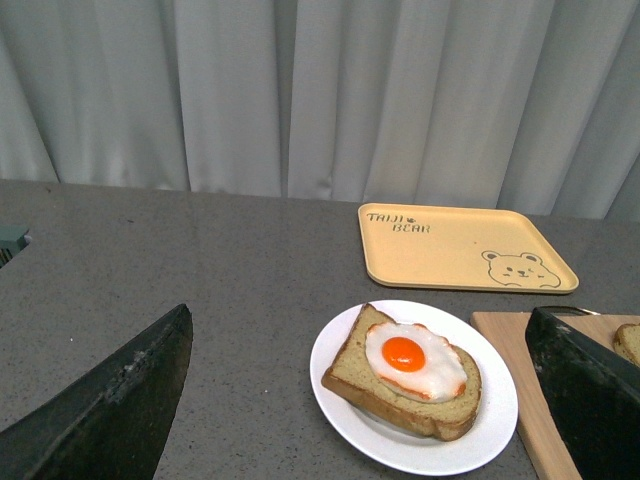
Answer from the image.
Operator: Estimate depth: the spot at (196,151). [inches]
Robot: The camera is 28.5 inches from the spot at (196,151).
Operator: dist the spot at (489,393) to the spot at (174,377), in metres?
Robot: Just about 0.372 metres.
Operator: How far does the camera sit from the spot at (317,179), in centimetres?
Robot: Somewhere near 74.2 centimetres.
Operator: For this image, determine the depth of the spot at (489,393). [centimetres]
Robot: Somewhere near 38.3 centimetres.
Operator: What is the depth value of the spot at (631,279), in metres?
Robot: Close to 0.608 metres.
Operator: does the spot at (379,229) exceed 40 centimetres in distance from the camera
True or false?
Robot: True
